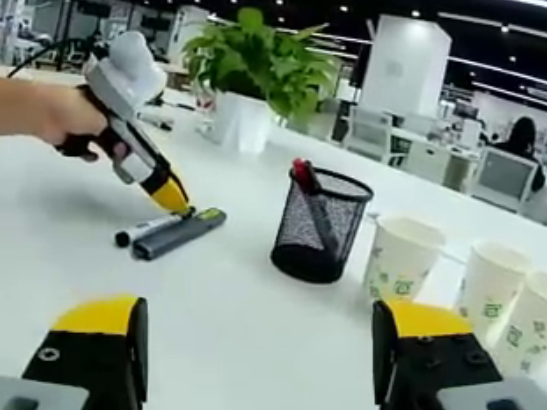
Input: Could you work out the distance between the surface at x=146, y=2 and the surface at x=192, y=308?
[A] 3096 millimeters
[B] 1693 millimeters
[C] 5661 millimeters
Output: [C] 5661 millimeters
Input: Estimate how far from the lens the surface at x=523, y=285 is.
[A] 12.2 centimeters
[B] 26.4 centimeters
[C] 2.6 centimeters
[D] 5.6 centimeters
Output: [B] 26.4 centimeters
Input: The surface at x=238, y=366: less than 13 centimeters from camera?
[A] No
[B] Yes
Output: [A] No
